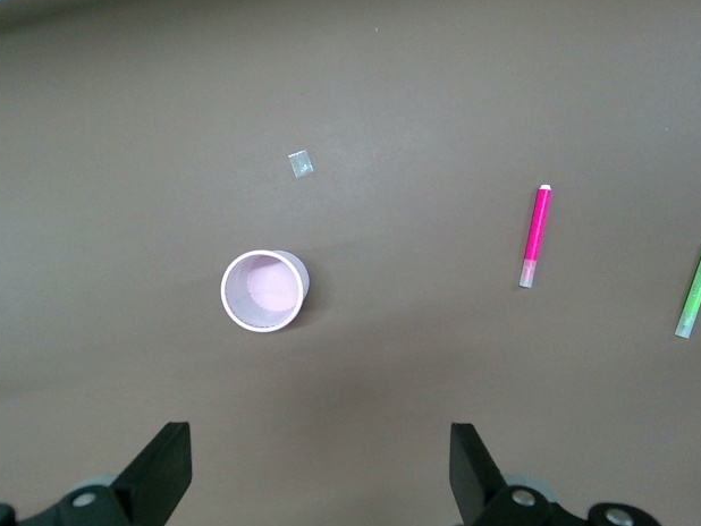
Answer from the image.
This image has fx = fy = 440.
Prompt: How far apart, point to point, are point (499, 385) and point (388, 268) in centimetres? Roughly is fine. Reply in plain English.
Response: 22 cm or so.

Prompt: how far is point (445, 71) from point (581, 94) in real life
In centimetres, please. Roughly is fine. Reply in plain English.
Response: Approximately 17 cm.

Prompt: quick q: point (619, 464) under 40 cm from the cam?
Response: no

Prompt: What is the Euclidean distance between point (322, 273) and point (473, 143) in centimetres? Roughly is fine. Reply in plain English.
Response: They're about 25 cm apart.

